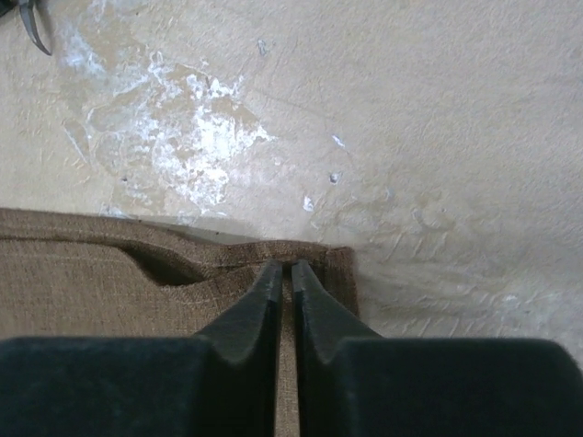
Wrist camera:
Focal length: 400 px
### fingertips to the cloth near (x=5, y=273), forward component along the gripper's axis only? [centimetres] Digits only.
3.1

### Should the TCP slide left or right to align with the cloth?
left

